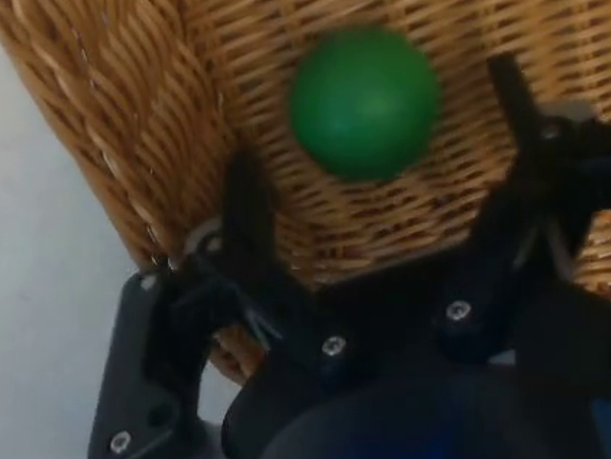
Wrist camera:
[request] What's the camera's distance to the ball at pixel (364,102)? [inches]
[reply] Looks like 9.2 inches.
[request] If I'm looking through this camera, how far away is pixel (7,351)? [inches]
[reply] It's 14.0 inches away.
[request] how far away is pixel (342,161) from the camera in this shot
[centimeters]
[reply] The camera is 24.4 centimeters from pixel (342,161).
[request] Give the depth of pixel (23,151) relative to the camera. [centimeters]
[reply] Roughly 29.7 centimeters.
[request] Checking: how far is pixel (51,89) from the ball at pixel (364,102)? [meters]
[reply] Approximately 0.079 meters.
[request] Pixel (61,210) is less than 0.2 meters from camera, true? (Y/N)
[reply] N
